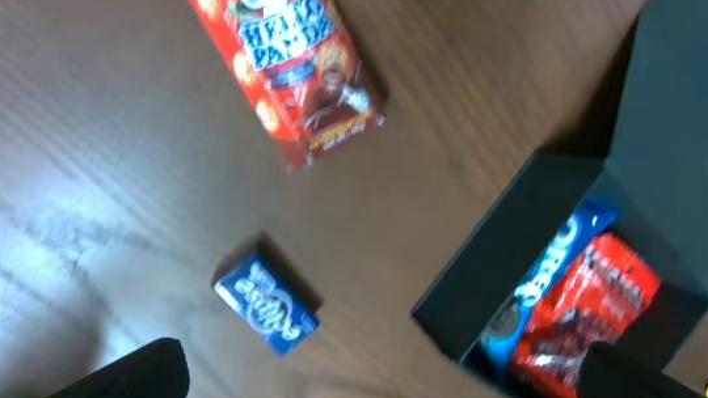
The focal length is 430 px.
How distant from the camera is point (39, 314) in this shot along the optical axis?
29.0 centimetres

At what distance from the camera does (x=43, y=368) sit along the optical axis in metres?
0.30

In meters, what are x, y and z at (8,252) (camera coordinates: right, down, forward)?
(-0.217, 0.034, 0.278)

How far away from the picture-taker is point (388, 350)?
14.47 inches

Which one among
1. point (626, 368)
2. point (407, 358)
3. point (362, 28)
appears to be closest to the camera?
point (626, 368)

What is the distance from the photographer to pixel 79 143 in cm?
27.7

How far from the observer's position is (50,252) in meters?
0.28

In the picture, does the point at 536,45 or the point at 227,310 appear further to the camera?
the point at 536,45

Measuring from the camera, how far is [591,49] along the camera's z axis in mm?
366

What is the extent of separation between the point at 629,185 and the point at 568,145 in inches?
3.18

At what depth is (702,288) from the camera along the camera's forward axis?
35.3 cm

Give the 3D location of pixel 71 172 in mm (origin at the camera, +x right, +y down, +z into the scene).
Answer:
(-178, -17, 279)

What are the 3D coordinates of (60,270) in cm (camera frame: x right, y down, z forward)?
(-19.2, 4.7, 28.8)

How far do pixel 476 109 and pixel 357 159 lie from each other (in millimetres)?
109

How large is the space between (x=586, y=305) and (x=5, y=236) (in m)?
0.44

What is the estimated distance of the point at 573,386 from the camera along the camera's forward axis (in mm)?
376

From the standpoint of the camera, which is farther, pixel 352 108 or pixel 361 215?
pixel 361 215

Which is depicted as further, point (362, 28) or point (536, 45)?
point (536, 45)

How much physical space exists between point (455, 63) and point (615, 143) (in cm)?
13.3

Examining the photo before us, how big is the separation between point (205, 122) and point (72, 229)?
110mm

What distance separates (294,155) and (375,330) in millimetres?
171

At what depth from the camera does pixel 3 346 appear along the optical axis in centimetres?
28.7

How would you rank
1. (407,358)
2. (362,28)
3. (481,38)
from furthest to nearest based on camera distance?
(407,358) > (481,38) > (362,28)
